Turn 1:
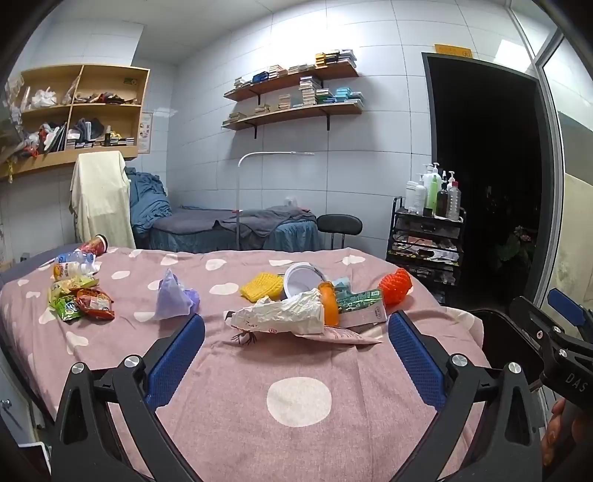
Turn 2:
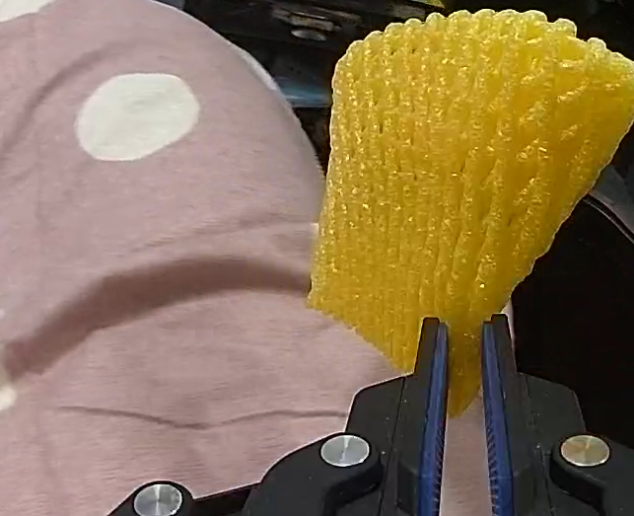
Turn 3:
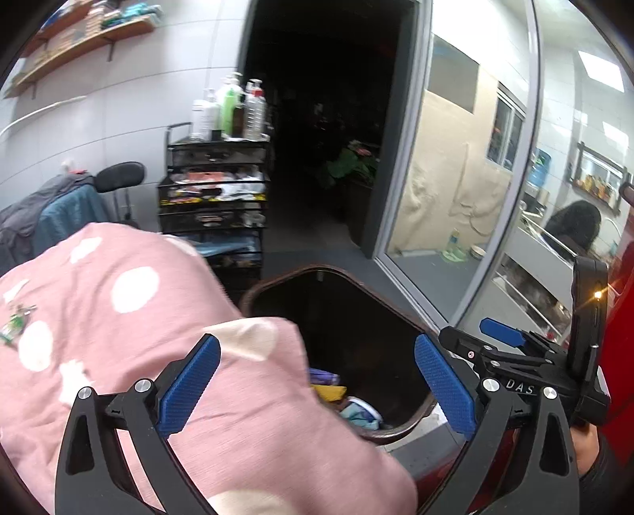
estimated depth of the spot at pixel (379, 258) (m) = 1.9
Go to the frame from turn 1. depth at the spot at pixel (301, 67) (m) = 1.2
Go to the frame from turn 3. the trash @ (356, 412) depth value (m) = 0.4
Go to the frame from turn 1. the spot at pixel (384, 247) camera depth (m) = 1.5
